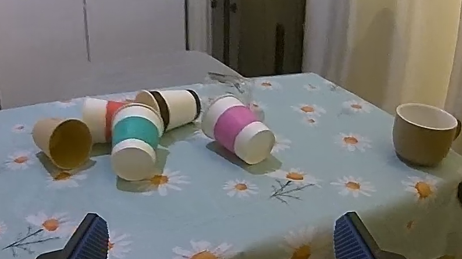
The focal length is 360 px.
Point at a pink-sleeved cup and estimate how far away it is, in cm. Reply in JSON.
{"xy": [229, 123], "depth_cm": 48.1}
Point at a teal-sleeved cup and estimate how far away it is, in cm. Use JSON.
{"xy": [135, 126], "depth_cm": 44.9}
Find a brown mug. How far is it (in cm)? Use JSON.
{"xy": [426, 131], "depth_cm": 43.5}
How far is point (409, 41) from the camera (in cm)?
104.6
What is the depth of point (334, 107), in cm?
67.3
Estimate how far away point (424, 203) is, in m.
0.41
